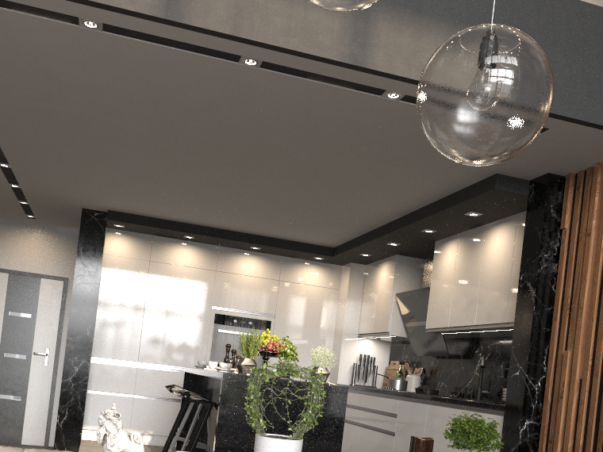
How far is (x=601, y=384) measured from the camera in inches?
152

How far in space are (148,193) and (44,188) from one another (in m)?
1.06

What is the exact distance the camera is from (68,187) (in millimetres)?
6453

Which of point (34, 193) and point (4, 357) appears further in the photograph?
point (4, 357)

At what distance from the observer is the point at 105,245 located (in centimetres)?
758

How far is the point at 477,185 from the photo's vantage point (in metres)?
4.92

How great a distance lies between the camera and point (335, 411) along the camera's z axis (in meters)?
4.73

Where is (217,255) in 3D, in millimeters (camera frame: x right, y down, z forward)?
(-943, 336, 7902)

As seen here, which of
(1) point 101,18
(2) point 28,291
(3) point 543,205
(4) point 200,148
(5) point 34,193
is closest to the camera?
(1) point 101,18

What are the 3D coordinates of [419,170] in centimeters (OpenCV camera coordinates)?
(79, -36, 482)

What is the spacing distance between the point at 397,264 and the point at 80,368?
135 inches

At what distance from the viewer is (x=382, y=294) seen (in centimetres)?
739

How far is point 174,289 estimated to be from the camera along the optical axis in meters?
7.70

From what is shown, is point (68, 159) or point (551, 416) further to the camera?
point (68, 159)

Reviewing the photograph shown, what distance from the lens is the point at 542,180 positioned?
15.2ft

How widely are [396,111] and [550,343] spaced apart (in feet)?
5.77

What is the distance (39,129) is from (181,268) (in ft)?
10.1

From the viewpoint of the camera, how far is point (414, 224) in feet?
19.4

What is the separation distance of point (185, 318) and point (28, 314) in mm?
2033

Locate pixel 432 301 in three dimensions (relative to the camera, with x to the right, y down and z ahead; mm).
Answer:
(1171, 675, 6238)

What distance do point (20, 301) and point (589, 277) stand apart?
6.50 metres

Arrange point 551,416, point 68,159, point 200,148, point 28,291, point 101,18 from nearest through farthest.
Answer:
point 101,18, point 551,416, point 200,148, point 68,159, point 28,291

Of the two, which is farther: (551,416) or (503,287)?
(503,287)
